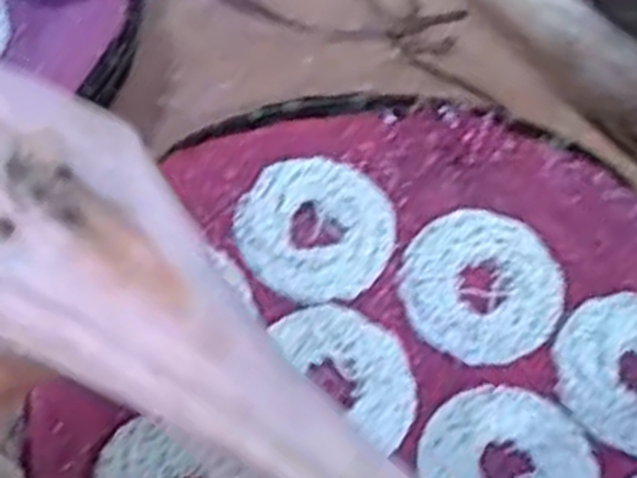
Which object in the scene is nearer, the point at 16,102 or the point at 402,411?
the point at 16,102

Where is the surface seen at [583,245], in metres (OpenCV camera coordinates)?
(0.138, 0.003, 0.549)

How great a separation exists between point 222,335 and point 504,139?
341 mm

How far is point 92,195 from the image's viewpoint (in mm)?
261

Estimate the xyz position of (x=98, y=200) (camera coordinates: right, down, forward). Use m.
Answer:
(-0.059, -0.010, 0.262)

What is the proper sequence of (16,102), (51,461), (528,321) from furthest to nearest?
(528,321) → (51,461) → (16,102)

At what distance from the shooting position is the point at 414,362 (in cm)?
51.6

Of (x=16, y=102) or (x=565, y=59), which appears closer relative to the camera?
(x=16, y=102)

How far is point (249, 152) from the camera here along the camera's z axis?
21.38 inches

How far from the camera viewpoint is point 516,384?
0.519 metres

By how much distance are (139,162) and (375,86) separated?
1.063 ft

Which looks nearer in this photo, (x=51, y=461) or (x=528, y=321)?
(x=51, y=461)

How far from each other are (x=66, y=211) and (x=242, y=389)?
6.5cm

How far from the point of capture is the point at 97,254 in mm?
256

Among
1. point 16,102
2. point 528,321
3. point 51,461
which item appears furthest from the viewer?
point 528,321

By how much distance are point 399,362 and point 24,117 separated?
0.290 meters

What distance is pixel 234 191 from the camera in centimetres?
53.3

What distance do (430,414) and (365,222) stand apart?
103mm

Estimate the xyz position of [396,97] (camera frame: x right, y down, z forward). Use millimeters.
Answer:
(43, -81, 572)

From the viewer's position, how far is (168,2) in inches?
23.25

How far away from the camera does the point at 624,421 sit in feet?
1.698

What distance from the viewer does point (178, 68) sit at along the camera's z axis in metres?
0.573

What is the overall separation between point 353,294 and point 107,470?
0.502 ft
